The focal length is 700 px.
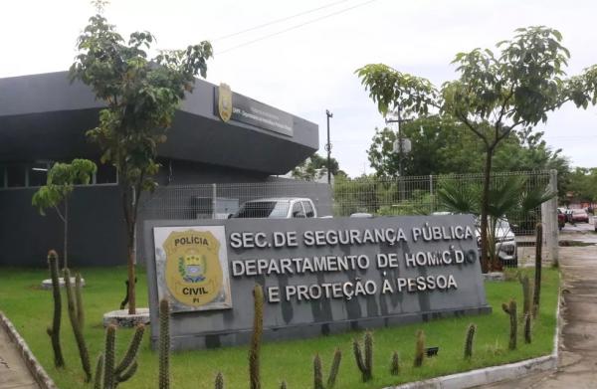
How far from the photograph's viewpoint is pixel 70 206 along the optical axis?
2123 cm

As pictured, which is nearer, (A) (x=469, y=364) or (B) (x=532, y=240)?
(A) (x=469, y=364)

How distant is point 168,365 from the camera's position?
5.12 metres

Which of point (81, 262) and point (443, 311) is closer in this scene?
point (443, 311)

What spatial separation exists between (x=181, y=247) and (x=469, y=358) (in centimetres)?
361

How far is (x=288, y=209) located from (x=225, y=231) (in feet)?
27.9

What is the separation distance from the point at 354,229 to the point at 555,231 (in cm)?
980

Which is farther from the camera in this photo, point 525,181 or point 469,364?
point 525,181

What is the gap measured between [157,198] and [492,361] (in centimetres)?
1411

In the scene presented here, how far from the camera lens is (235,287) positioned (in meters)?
8.74

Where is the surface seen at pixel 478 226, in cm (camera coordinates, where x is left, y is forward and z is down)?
(-399, 1558, 71)

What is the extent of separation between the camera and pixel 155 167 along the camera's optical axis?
10.2m

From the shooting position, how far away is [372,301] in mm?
9586

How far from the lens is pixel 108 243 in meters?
20.8

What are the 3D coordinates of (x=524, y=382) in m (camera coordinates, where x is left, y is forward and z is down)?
(-2.34, 7.26, 1.95)

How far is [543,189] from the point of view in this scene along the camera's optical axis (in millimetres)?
15398

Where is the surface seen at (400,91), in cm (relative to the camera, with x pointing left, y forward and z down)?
(-210, 1446, -214)

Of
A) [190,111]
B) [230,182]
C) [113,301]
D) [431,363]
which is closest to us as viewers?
[431,363]

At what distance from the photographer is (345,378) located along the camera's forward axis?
680cm

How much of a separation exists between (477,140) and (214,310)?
3963cm

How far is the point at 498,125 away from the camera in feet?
49.0

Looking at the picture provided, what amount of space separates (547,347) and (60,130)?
1461cm

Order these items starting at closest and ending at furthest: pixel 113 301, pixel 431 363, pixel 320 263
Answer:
pixel 431 363, pixel 320 263, pixel 113 301
